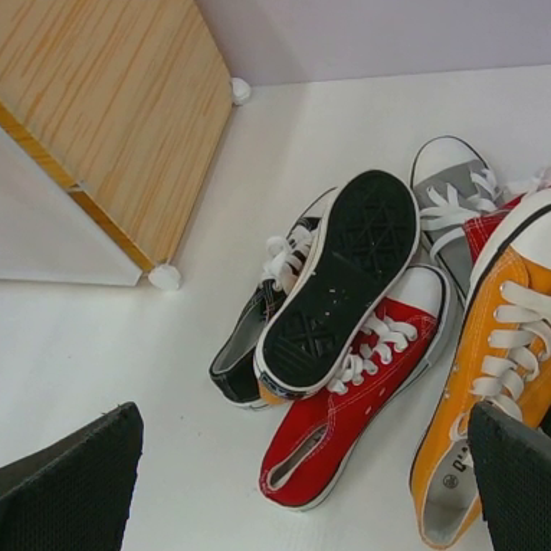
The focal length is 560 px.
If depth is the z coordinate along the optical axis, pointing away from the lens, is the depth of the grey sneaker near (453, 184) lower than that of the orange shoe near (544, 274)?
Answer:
No
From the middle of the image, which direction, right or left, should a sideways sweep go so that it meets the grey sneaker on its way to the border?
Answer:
Right
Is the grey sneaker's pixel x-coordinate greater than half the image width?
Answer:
Yes
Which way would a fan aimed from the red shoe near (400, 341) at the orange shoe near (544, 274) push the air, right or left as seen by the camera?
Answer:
Right
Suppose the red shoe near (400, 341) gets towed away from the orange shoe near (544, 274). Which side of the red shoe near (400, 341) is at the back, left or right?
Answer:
Right
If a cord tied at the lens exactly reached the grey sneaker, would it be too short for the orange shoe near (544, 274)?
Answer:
No
